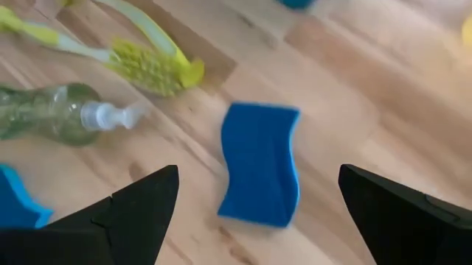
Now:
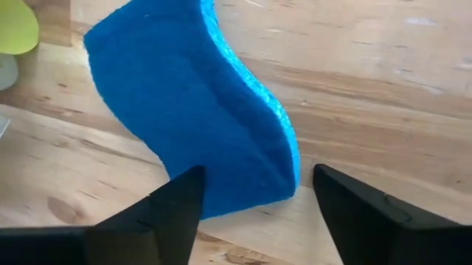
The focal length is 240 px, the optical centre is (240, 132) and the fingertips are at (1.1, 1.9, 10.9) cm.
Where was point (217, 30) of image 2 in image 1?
[292, 141]
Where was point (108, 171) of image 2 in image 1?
[185, 166]
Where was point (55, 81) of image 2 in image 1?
[188, 105]
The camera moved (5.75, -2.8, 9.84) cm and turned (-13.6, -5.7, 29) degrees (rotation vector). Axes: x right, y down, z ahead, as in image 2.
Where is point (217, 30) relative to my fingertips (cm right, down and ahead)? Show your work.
In image 1: (292, 141)
Lens distortion: small
With the camera's turn undone = (292, 141) rotated by (13.6, 5.7, -29) degrees = (302, 51)
Shift in x = 302 - 217 = 85 px
Pixels from centre = 302 - 240 = 62 px
Depth = (focal length × move right - pixels from centre × move ahead) / shift = (240 × 5.75 - 62 × 9.84) / 85 = (1380 - 610.08) / 85 = 769.92 / 85 = 9.1 cm
Right of the camera = (x - centre x) × depth / focal length = (217 - 240) × 9.1 / 240 = -0.9 cm
Down from the camera = (y - centre y) × depth / focal length = (30 - 132) × 9.1 / 240 = -3.9 cm
From the fingertips = (right, down, depth) - fingertips = (-0.9, -3.9, 9.1) - (1.1, 1.9, 10.9) = (-2.0, -5.8, -1.8) cm
Between the fingers? no
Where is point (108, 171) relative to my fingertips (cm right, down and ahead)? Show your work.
In image 1: (185, 166)
Lens distortion: small
With the camera's turn undone = (185, 166) rotated by (13.6, 5.7, -29) degrees = (218, 127)
Shift in x = 218 - 108 = 110 px
Pixels from centre = 218 - 240 = -22 px
Depth = (focal length × move right - pixels from centre × move ahead) / shift = (240 × 5.75 - (-22) × 9.84) / 110 = (1380 - (-216.48)) / 110 = 1596.48 / 110 = 14.5 cm
Right of the camera = (x - centre x) × depth / focal length = (108 - 240) × 14.5 / 240 = -8.0 cm
Down from the camera = (y - centre y) × depth / focal length = (171 - 132) × 14.5 / 240 = 2.4 cm
From the fingertips = (right, down, depth) - fingertips = (-8.0, 2.4, 14.5) - (1.1, 1.9, 10.9) = (-9.1, 0.5, 3.6) cm
Between the fingers? no
